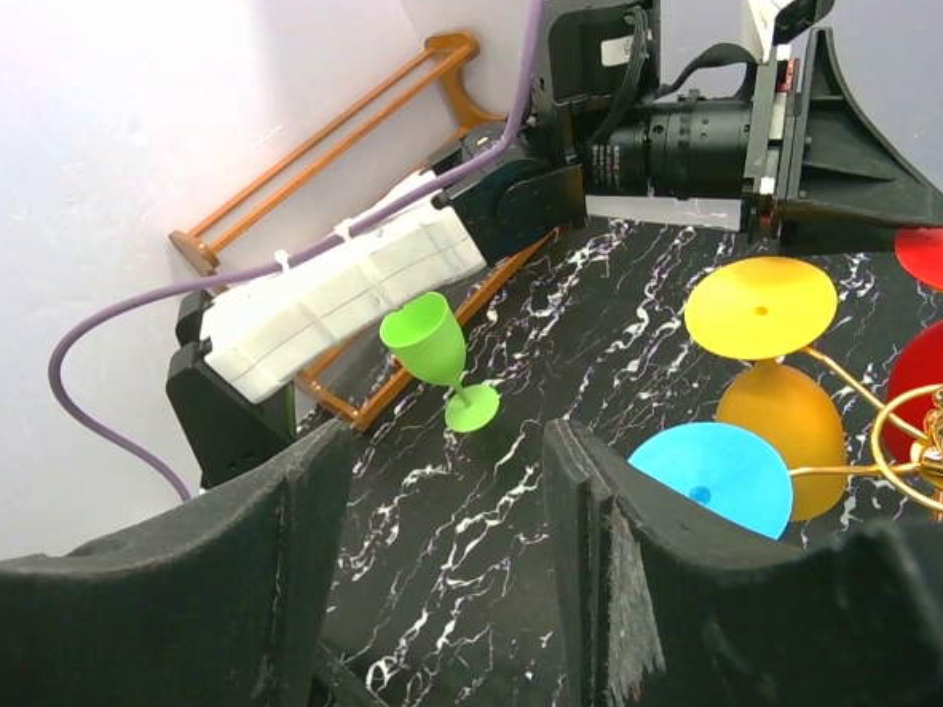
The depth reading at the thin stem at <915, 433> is 0.267 metres.
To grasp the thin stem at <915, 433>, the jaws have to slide right.
